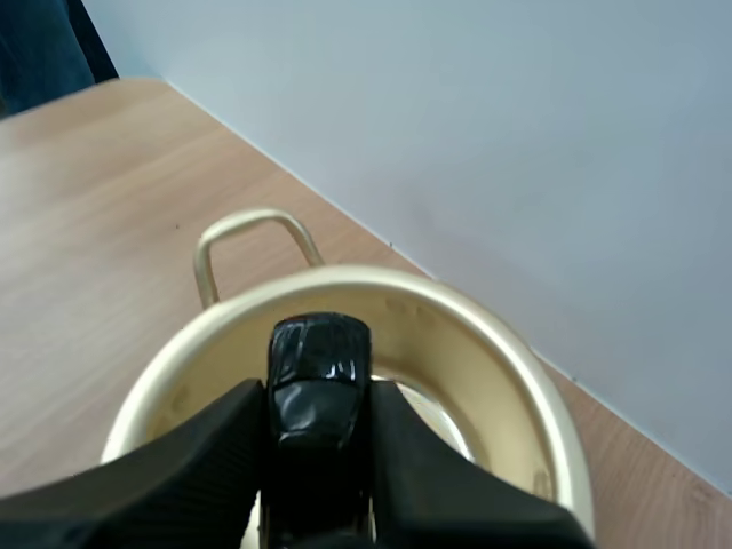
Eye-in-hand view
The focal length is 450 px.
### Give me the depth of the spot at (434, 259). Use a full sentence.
The camera is separated from the spot at (434, 259) by 11.0 inches.

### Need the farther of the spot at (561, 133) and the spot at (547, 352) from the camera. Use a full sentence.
Of the spot at (561, 133) and the spot at (547, 352), the more distant from the viewpoint is the spot at (547, 352).

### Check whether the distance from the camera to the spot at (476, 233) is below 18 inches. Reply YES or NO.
YES

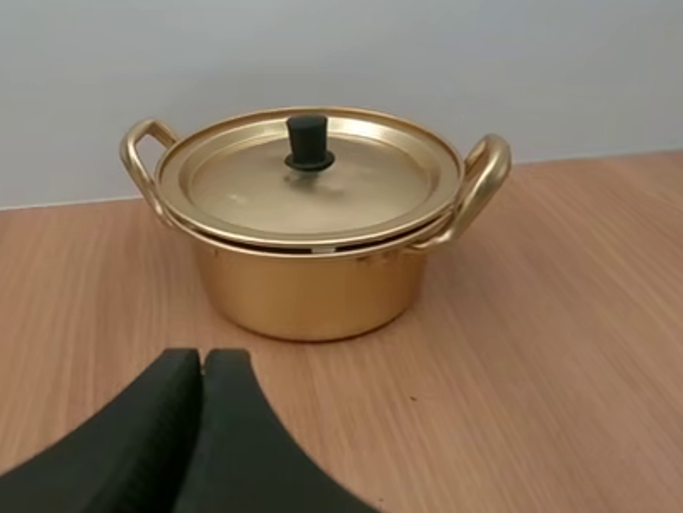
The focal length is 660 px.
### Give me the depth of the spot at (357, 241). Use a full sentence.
The camera is separated from the spot at (357, 241) by 11.6 inches.

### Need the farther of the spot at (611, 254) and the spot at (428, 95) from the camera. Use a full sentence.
Of the spot at (611, 254) and the spot at (428, 95), the more distant from the viewpoint is the spot at (428, 95).

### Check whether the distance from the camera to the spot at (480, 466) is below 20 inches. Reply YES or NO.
YES

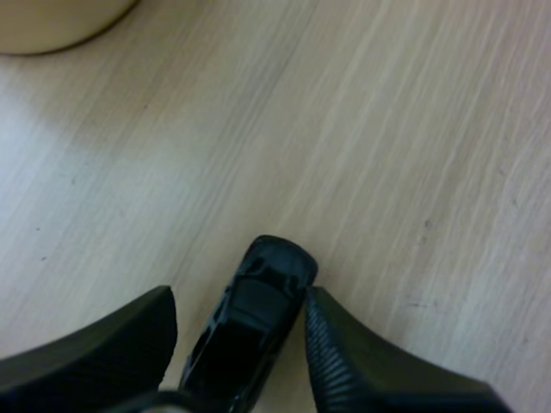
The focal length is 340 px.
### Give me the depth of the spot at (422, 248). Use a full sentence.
The camera is separated from the spot at (422, 248) by 5.2 inches.

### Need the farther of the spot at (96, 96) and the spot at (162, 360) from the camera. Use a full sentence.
Of the spot at (96, 96) and the spot at (162, 360), the more distant from the viewpoint is the spot at (96, 96).

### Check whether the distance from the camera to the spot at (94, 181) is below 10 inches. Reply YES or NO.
YES

